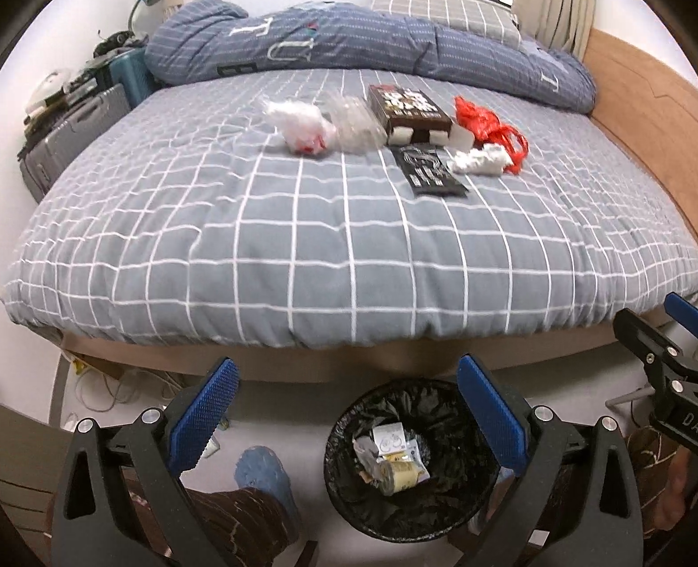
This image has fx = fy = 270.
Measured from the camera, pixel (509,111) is 0.55 metres away.
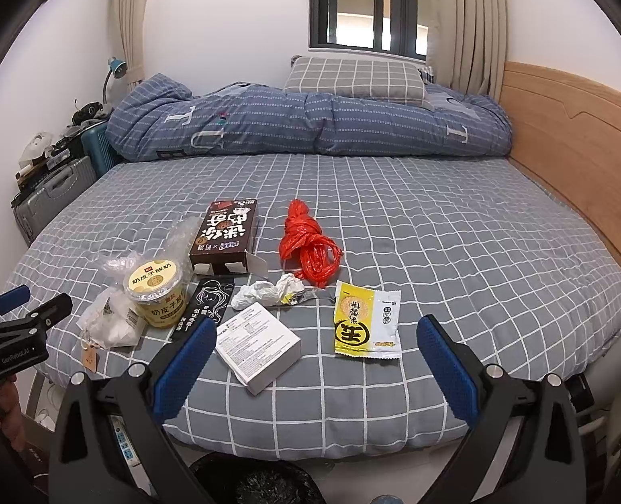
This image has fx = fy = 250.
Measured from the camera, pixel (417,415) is 0.21 metres away.
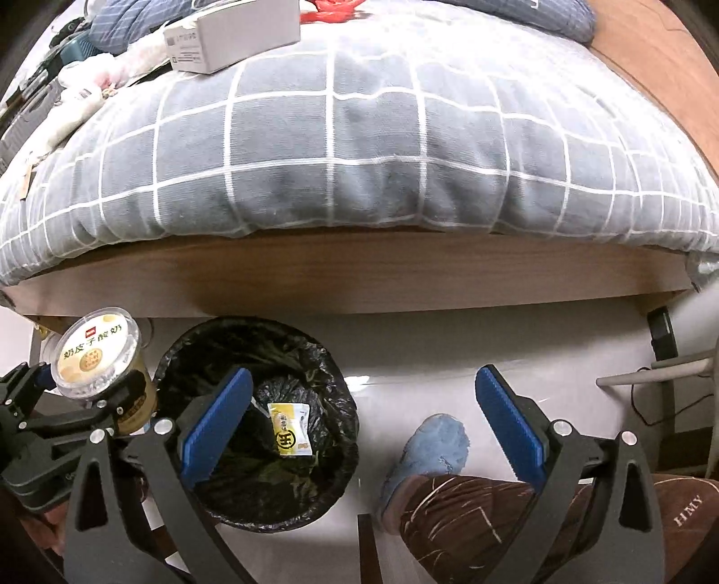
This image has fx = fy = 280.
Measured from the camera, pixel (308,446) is 0.44 metres away.
